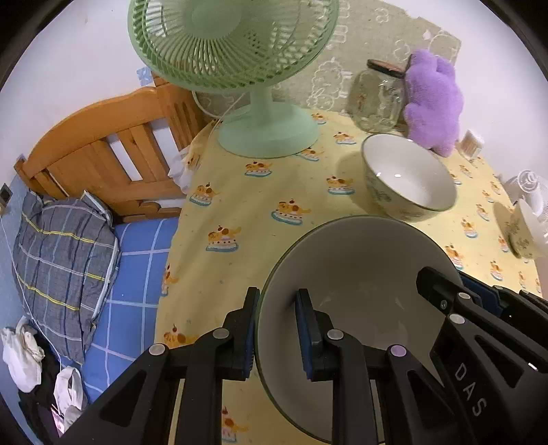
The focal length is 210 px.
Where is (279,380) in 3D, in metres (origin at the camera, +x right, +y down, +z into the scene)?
(0.001, 0.064, 0.081)

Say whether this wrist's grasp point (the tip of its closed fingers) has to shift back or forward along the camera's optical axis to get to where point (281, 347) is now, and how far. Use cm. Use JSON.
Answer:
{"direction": "back", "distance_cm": 3.7}

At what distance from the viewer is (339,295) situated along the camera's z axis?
0.131 meters

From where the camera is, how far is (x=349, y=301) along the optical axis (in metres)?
0.132

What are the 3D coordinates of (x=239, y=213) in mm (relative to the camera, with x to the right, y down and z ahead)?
(-43, -30, 238)

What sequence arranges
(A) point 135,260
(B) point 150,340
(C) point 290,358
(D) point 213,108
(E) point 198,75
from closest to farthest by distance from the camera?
(C) point 290,358 → (E) point 198,75 → (D) point 213,108 → (B) point 150,340 → (A) point 135,260

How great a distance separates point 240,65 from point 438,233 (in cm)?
30.9

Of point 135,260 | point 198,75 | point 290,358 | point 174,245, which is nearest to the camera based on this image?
point 290,358

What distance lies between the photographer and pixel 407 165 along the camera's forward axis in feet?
0.741

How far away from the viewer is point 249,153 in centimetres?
29.1

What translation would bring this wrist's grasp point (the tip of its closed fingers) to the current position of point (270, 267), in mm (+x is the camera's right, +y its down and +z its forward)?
(-6, -7, 75)

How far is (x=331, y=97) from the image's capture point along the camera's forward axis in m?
0.355

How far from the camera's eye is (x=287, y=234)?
224 mm

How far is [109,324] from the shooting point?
440 mm

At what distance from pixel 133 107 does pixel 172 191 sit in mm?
298

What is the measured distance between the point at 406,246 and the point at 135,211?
2.661ft

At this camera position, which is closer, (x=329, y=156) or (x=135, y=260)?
(x=329, y=156)

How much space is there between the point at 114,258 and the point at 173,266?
1.631 feet

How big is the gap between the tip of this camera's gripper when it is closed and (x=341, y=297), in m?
0.044

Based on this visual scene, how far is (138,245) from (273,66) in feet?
1.985

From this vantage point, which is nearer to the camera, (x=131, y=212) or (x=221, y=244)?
(x=221, y=244)

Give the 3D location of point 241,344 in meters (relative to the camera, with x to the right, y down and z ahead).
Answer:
(-0.013, 0.040, 0.073)

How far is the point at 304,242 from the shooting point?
0.108 m

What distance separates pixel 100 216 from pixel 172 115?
467 millimetres

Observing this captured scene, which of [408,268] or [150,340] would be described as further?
[150,340]

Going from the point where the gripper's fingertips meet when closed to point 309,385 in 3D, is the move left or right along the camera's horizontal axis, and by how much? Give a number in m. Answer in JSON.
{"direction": "right", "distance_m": 0.018}

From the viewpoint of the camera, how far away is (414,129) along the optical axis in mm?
295
